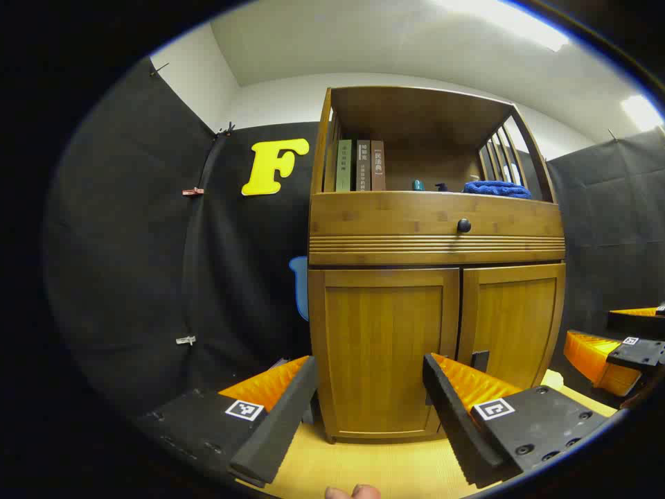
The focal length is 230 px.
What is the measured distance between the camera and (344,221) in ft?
1.31

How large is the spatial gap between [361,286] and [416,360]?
0.660 feet

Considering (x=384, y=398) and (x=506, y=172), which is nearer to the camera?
(x=384, y=398)

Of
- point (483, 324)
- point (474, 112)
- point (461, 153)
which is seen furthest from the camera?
point (461, 153)

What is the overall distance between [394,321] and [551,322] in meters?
0.38

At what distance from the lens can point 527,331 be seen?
0.980 feet

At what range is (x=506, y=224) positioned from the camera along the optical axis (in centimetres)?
33.1

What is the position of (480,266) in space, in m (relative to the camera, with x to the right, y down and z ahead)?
(0.272, 0.036, 0.344)

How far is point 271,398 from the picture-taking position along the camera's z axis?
8.6 cm

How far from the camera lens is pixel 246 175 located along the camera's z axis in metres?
0.89

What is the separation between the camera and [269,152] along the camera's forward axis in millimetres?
902

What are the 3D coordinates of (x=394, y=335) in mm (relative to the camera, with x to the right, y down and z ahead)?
(110, 180, 369)

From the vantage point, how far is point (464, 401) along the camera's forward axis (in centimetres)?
6.6

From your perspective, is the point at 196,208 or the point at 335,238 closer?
the point at 335,238

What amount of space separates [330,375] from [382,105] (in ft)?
2.74

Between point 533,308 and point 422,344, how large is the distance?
0.26m

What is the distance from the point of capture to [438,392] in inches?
3.47

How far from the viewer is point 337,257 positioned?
39.2cm

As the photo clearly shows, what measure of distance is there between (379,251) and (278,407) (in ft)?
1.09

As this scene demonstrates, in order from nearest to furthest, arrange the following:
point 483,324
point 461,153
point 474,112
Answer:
point 483,324 → point 474,112 → point 461,153

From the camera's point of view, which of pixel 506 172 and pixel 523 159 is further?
pixel 523 159

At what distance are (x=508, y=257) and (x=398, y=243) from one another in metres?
0.22

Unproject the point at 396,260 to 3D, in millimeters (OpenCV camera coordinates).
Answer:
(111, 21, 372)
